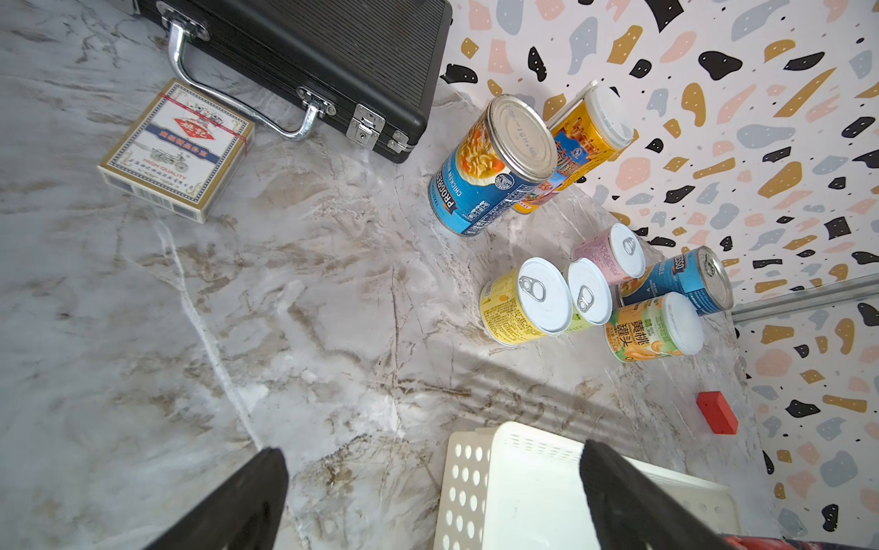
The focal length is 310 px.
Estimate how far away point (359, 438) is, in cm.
24.2
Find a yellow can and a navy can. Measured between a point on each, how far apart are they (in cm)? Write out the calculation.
Yellow can: at (526, 306), depth ≈ 29.1 cm
Navy can: at (505, 159), depth ≈ 26.3 cm
Gap across the image ≈ 12.2 cm
Depth gap = 29.1 - 26.3 = 2.8 cm
Total distance = sqrt(gap across the image^2 + depth gap^2) = sqrt(12.2^2 + 2.8^2) = 12.5 cm
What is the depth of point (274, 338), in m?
0.233
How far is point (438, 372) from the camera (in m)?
0.292
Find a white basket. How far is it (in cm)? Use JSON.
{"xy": [532, 512], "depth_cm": 29.5}
